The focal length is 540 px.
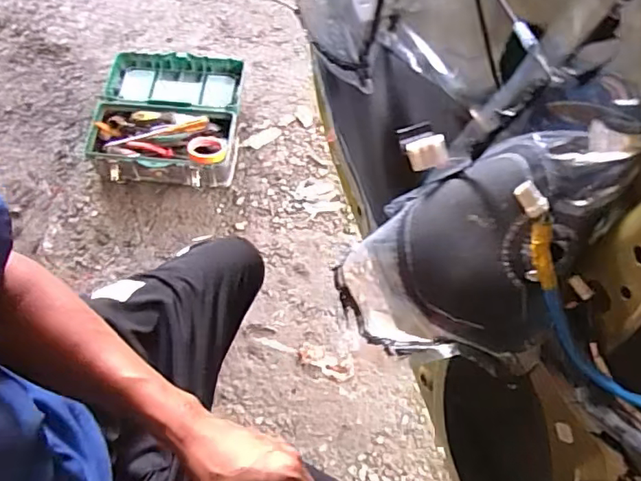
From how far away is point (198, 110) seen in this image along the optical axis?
1.42 metres

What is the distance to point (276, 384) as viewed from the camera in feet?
3.84

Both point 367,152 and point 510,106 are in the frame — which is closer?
point 510,106

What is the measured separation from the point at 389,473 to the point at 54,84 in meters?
1.44

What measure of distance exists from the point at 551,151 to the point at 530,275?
8.6cm

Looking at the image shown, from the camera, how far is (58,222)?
1.37 metres

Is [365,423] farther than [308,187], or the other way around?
[308,187]

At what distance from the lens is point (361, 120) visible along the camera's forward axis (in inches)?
29.34

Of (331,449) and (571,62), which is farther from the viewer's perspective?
(331,449)

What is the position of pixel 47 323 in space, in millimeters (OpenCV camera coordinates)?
(-229, 70, 442)

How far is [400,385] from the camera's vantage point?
118.8cm

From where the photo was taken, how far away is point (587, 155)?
35.6cm

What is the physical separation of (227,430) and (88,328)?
0.15 meters

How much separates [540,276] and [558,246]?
0.076 ft

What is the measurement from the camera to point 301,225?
138.3cm

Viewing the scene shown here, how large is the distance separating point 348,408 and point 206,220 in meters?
0.59

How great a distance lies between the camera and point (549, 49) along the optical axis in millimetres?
339

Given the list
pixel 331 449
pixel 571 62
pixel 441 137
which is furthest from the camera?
pixel 331 449

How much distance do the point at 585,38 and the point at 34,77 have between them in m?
1.71

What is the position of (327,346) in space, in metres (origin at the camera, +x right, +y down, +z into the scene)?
(0.015, 0.241, 1.222)

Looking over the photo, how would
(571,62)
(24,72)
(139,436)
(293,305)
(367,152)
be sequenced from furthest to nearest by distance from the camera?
(24,72)
(293,305)
(367,152)
(139,436)
(571,62)

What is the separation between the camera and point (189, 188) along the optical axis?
141.5cm

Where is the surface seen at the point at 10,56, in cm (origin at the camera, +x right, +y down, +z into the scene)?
(-98.8, -58.6, 167.4)
